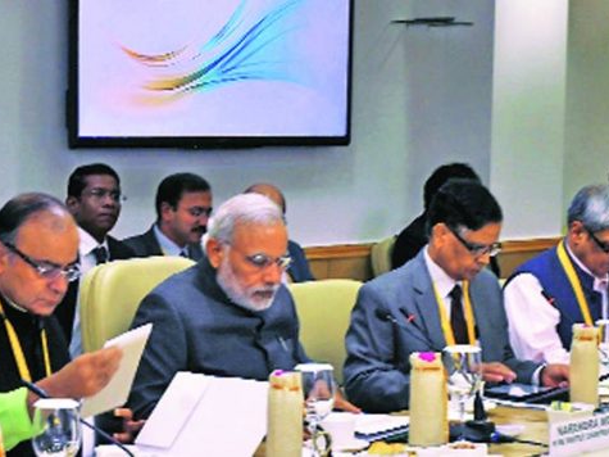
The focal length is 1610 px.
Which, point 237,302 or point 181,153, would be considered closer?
point 237,302

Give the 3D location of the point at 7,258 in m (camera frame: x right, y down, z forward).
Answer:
(-0.63, 0.06, 3.43)

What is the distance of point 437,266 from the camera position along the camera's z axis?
4.53 m

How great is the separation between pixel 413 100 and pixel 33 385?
18.0ft

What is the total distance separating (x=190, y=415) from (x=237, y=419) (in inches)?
4.0

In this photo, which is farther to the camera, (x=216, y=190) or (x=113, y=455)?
(x=216, y=190)

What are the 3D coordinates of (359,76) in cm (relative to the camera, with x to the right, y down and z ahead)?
(28, -76, 805)

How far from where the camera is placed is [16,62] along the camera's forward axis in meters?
6.36

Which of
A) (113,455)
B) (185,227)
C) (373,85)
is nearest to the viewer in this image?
(113,455)

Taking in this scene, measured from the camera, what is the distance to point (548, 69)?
8.72m

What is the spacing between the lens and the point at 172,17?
692 cm

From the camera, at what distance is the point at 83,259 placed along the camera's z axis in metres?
6.04

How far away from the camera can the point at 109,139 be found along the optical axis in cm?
670

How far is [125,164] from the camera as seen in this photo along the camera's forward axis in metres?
6.86

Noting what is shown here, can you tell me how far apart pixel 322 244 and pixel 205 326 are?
12.3 feet

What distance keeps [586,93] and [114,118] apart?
13.7 ft

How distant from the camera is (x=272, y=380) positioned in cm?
320

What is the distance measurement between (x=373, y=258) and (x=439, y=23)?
4.18 feet

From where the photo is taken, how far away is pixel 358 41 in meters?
8.02

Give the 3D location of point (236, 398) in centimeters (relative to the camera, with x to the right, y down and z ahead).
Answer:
(-14, 36, 341)

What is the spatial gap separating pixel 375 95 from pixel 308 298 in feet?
11.7

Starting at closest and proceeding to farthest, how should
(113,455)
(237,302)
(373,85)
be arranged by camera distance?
1. (113,455)
2. (237,302)
3. (373,85)

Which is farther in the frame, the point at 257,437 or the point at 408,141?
the point at 408,141
